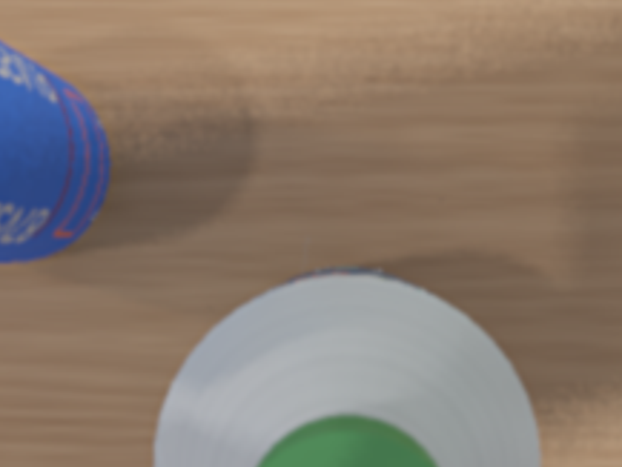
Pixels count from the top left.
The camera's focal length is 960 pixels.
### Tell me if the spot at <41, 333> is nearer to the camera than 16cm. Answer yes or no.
No.

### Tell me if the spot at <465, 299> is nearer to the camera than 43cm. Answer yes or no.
Yes.

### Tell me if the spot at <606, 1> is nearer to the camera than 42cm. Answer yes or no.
Yes.

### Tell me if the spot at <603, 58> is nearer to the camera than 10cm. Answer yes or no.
No.

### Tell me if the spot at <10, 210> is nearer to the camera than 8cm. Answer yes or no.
No.

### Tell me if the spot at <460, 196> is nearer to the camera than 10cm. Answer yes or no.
No.

